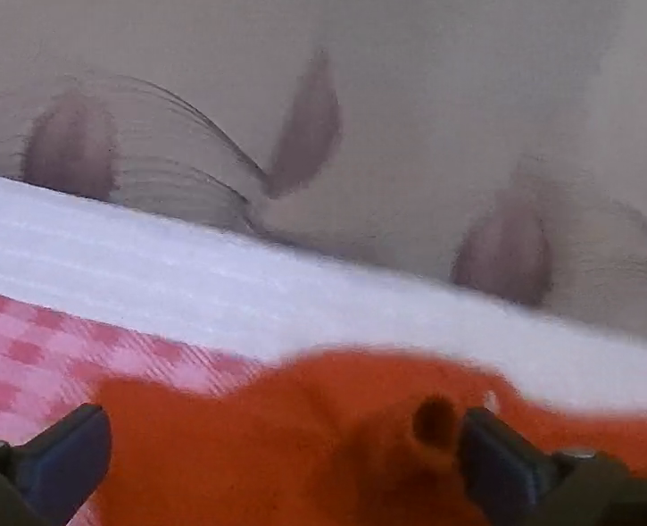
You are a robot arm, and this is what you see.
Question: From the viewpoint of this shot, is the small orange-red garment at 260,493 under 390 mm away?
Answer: Yep.

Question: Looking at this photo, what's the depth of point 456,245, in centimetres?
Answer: 35.6 cm.

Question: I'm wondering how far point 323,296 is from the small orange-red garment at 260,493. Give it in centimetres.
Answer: 13.9 cm.

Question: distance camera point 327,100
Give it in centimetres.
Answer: 31.8 cm.

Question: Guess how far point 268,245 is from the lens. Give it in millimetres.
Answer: 348 mm.

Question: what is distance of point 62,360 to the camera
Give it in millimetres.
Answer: 236 mm.

